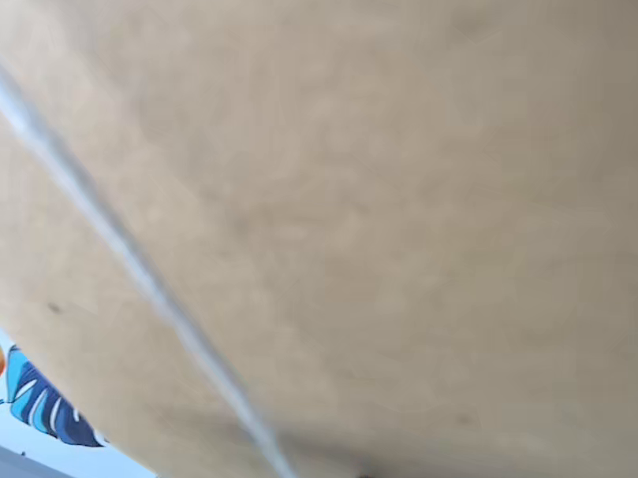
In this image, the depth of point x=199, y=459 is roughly 13.4 cm.
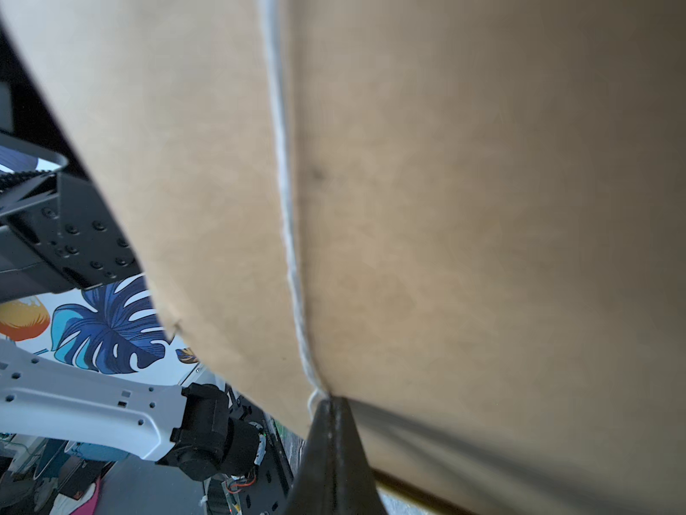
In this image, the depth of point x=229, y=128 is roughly 4.5 cm.
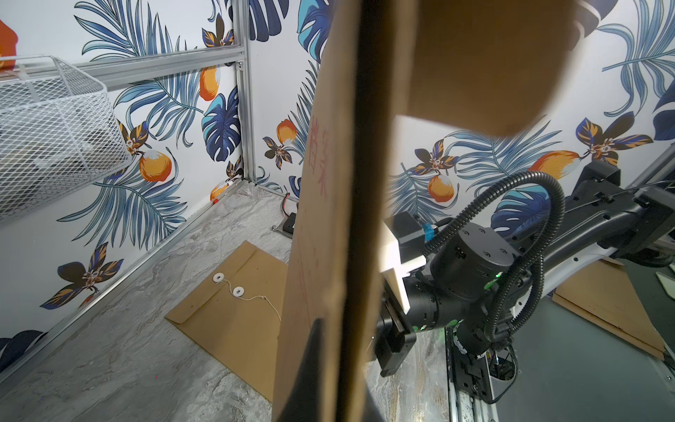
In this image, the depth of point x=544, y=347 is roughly 57.2 cm.
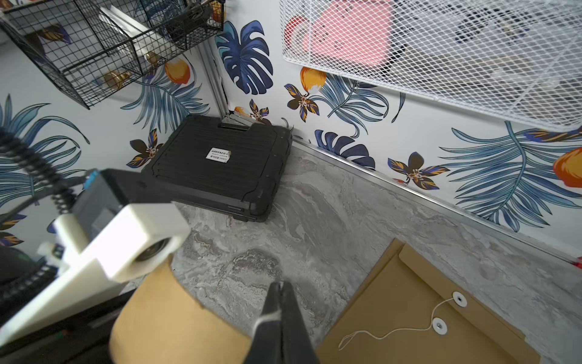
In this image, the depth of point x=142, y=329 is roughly 9.6 cm.
